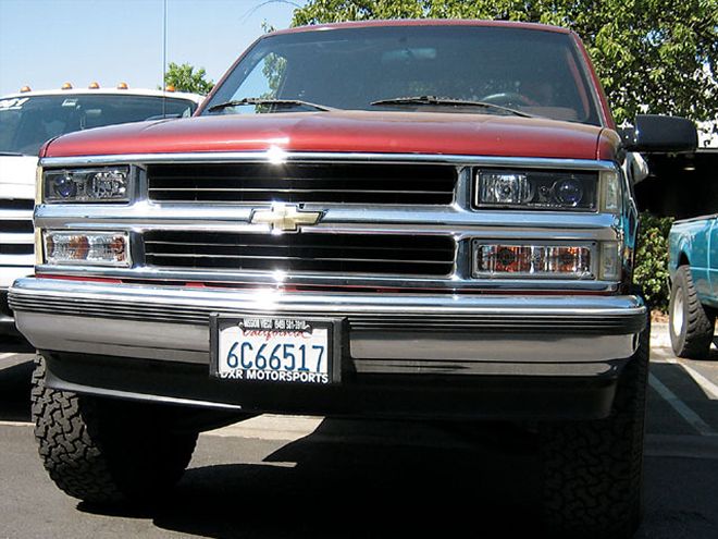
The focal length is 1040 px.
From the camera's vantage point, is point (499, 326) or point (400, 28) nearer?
point (499, 326)

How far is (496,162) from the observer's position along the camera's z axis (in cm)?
321

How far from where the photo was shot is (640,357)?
367 cm

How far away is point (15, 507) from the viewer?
13.6 ft

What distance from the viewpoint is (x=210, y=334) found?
10.5ft

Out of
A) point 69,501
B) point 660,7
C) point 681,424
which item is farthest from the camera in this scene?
point 660,7

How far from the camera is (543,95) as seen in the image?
14.7 ft

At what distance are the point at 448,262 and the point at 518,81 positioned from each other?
1.64 metres

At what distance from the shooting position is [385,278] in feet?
10.6

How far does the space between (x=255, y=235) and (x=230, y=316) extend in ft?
0.97

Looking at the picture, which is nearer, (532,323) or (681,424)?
(532,323)

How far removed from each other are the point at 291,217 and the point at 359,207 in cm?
22

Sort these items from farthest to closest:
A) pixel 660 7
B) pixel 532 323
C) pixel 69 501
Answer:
pixel 660 7, pixel 69 501, pixel 532 323

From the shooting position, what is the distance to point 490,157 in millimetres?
3219

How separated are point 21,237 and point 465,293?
11.4ft

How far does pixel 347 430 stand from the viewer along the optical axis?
5.92 meters

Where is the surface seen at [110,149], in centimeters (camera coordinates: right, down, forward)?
(-85, -41, 354)

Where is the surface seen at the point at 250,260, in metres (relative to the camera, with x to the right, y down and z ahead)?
(-0.35, -0.03, 3.37)

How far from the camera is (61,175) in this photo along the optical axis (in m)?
3.65

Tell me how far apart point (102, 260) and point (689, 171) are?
9858 mm

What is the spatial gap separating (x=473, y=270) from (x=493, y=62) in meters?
1.78

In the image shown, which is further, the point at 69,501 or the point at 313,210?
the point at 69,501

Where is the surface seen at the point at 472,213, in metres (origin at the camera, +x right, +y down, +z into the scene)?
(0.35, -0.17, 3.20)
